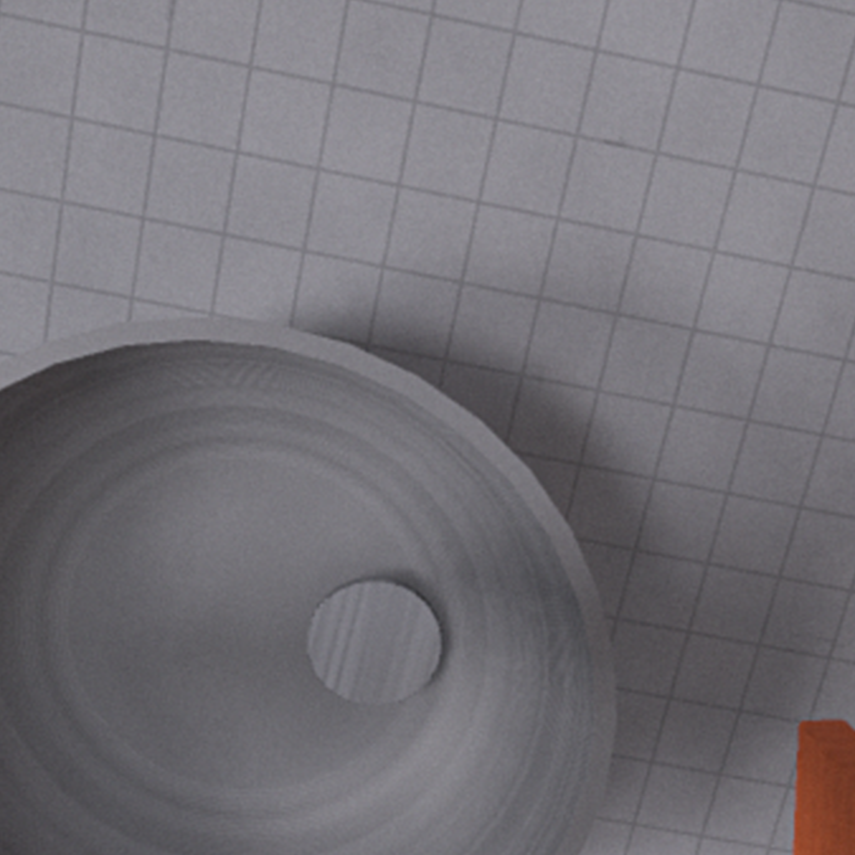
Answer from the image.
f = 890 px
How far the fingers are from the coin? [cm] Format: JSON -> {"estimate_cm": 5.1}
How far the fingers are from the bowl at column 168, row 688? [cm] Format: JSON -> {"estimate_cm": 6.5}
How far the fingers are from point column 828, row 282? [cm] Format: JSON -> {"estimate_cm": 11.4}
